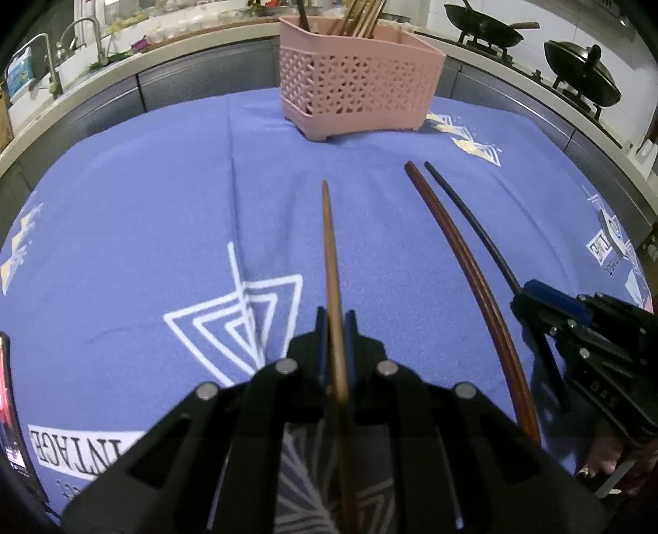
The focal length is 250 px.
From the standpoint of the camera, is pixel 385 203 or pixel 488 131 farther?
pixel 488 131

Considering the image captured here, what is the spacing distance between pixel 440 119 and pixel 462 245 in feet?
0.814

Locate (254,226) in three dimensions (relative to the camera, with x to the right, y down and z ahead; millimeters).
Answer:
(-50, -22, 156)

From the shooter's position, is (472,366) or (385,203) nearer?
(472,366)

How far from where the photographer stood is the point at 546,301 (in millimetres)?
120

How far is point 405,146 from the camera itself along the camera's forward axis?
23.0 cm

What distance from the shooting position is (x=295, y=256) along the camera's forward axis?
0.147m

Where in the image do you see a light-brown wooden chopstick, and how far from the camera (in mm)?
(329, 247), 150 mm

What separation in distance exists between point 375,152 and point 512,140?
0.306m

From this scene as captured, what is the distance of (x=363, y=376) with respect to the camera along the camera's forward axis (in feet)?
0.263

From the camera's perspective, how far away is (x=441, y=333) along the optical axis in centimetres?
13.1

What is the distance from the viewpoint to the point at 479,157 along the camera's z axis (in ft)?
0.817

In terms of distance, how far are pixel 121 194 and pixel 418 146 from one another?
0.965ft

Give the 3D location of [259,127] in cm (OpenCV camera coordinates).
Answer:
(-7.7, -13.9, 23.0)

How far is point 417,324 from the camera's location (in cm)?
13.2

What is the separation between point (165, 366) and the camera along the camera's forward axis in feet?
0.335

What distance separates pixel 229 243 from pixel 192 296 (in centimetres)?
4.0
